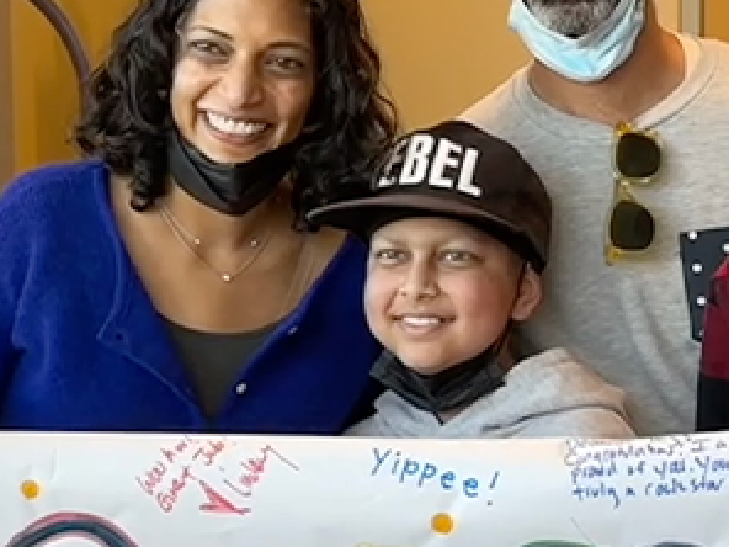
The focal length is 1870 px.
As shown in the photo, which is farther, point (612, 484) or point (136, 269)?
point (136, 269)

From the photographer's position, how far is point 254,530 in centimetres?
181

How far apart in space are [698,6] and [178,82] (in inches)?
98.5

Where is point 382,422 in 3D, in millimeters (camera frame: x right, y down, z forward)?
(21, 166, 2097)

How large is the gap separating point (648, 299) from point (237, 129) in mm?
505

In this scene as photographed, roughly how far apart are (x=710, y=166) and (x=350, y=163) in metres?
0.42

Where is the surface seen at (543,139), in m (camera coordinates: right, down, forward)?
(0.21, -0.16, 2.20)

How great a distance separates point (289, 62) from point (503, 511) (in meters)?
0.58

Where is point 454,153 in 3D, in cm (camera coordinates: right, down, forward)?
(10, -13, 203)

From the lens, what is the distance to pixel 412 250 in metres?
2.04

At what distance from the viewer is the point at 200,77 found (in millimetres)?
2043

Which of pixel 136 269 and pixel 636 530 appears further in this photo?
pixel 136 269

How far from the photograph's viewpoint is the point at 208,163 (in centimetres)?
208

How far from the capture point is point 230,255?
2127 mm

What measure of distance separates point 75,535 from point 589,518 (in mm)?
503

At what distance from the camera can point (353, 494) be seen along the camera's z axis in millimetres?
1791

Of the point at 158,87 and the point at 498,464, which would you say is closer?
the point at 498,464

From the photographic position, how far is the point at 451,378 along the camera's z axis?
6.67 feet

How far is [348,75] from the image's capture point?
2.09m

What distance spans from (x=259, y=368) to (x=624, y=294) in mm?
424

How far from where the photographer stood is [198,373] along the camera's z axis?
2.07 m
